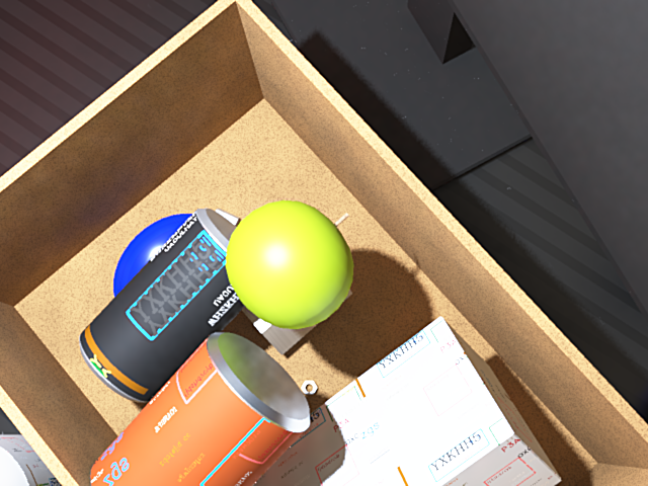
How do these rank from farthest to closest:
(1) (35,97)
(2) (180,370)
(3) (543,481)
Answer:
1. (1) (35,97)
2. (3) (543,481)
3. (2) (180,370)

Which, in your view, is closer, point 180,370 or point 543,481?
point 180,370

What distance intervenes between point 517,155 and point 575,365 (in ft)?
0.79

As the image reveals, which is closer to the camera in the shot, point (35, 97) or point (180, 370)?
point (180, 370)

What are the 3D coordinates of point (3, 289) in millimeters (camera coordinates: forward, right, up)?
(657, -226, -33)

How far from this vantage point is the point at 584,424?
60.1 centimetres

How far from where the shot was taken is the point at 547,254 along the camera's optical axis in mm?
692

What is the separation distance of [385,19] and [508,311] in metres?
0.28

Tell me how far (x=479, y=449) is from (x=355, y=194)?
24.4 cm

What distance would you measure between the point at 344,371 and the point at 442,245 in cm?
15.4

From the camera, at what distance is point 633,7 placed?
0.38 meters

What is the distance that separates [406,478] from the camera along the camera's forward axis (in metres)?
0.53

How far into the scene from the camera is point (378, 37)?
72.2 cm

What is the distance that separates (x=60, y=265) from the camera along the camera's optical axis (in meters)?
0.70

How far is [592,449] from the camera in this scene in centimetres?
63.6

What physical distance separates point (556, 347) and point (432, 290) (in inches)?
7.09

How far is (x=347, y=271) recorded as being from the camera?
20.97 inches

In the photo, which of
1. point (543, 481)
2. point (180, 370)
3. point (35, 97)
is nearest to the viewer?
point (180, 370)

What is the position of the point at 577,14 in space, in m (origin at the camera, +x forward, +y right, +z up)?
(0.429, 0.117, 0.106)

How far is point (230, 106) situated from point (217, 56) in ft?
0.28

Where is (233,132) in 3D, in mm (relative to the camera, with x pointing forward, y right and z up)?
(718, -70, 86)

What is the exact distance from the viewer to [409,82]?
2.341 feet
